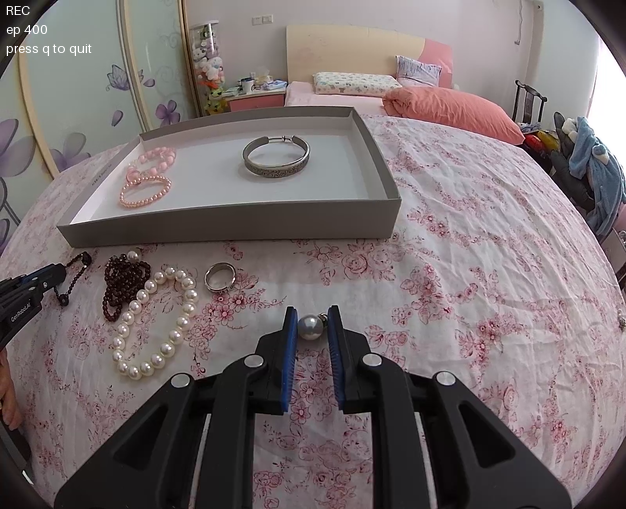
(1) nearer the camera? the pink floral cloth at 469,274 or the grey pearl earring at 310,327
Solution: grey pearl earring
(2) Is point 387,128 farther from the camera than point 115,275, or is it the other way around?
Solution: point 387,128
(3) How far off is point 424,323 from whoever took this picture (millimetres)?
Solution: 125
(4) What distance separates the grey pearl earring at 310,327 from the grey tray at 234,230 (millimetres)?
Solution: 82
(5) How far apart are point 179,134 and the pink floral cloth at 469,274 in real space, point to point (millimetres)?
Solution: 381
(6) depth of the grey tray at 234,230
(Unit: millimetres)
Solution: 155
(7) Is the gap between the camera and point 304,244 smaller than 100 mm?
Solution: no
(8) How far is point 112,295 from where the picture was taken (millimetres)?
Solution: 132
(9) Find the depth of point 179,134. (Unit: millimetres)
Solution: 280
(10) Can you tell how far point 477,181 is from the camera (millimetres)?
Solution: 222
